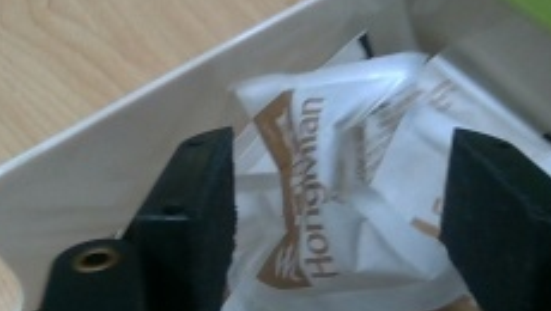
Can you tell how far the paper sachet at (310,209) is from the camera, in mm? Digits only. 104
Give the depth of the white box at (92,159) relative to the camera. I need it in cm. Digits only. 11
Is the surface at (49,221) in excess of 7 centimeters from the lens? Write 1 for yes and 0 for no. 1
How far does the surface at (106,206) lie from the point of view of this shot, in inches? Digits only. 5
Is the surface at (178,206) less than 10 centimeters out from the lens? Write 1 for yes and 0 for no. 1
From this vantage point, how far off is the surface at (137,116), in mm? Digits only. 109
